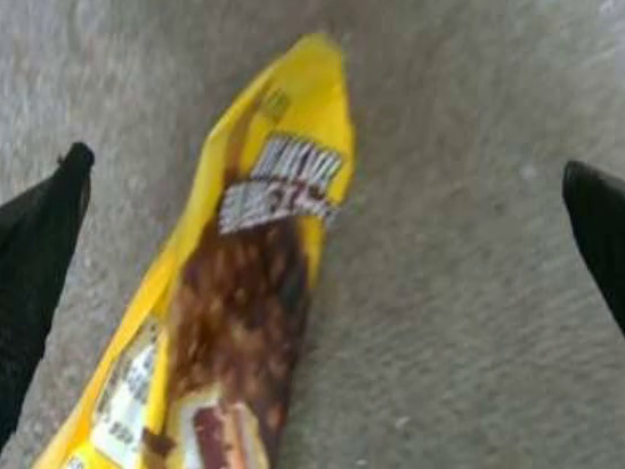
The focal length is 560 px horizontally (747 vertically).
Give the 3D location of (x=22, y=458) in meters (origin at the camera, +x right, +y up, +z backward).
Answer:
(-0.095, -0.055, -0.180)

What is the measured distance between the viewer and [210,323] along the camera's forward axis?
0.157m

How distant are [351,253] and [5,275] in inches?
4.49

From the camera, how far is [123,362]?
0.539 ft

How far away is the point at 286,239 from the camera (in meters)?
0.167

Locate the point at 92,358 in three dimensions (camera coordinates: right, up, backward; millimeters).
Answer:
(-73, -31, -183)

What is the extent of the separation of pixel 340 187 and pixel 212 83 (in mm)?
56

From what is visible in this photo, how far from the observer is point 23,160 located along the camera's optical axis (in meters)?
0.196

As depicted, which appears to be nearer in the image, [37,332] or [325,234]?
[37,332]

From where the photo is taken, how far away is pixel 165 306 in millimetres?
157

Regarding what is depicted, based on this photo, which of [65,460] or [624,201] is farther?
[65,460]

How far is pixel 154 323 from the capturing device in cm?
16.0

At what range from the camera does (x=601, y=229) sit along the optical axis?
0.113 meters

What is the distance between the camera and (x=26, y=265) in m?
0.095

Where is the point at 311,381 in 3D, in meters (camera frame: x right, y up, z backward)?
(0.000, -0.035, -0.178)

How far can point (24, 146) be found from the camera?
197 mm

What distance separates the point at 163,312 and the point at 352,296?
60 millimetres

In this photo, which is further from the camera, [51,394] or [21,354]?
[51,394]

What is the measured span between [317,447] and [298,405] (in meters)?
0.011

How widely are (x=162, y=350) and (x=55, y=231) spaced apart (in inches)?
2.23

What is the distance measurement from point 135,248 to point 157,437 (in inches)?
2.13
